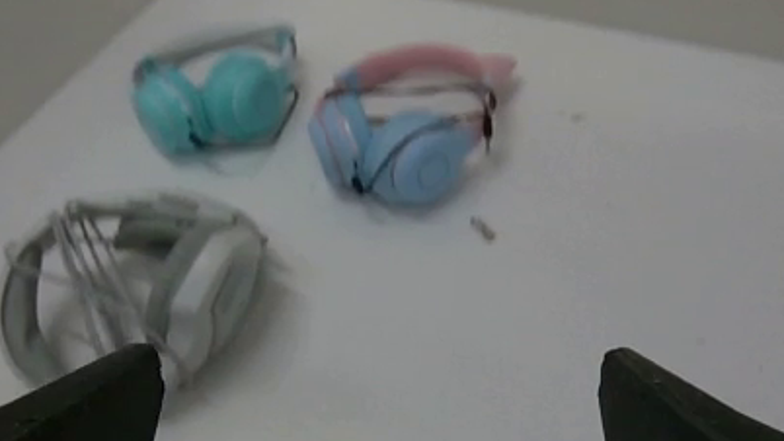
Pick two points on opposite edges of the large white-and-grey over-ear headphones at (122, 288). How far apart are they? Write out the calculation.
True size ≈ 20.9 cm
Edge pixels: (0, 288), (254, 288)
Apparent size = 254 − 0 = 254 px
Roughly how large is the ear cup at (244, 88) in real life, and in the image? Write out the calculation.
True size ≈ 8.7 cm
Edge pixels: (244, 53), (244, 141)
Apparent size = 141 − 53 = 88 px
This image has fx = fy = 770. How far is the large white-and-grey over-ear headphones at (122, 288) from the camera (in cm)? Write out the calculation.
Distance = focal length × true size / apparent size = 770 × 20.9 / 254 = 63.4 cm
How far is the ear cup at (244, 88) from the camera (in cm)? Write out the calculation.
Distance = focal length × true size / apparent size = 770 × 8.7 / 88 = 76.1 cm
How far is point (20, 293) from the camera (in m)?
0.615
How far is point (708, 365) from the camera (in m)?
0.578
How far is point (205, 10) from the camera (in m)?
0.957
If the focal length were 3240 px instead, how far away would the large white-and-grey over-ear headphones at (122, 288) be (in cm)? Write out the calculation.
Distance = focal length × true size / apparent size = 3240 × 20.9 / 254 = 266.6 cm
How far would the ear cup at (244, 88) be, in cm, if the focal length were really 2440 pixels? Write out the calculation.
Distance = focal length × true size / apparent size = 2440 × 8.7 / 88 = 241.2 cm
